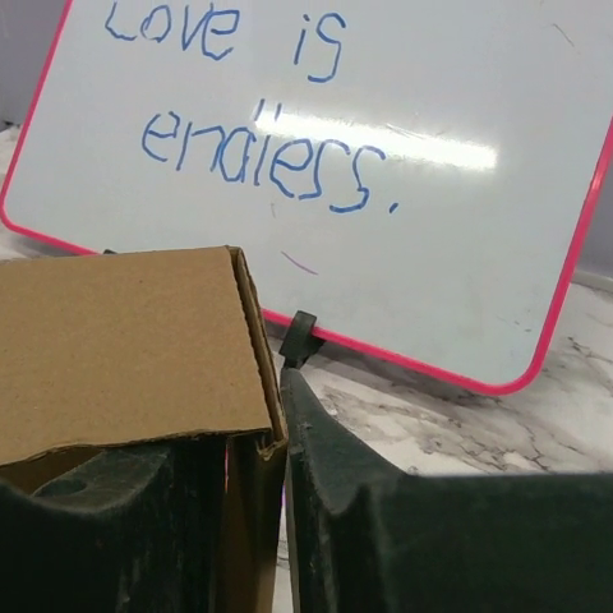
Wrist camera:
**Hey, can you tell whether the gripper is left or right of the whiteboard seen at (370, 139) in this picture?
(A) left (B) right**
A

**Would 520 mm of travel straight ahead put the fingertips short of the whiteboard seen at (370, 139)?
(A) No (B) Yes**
A

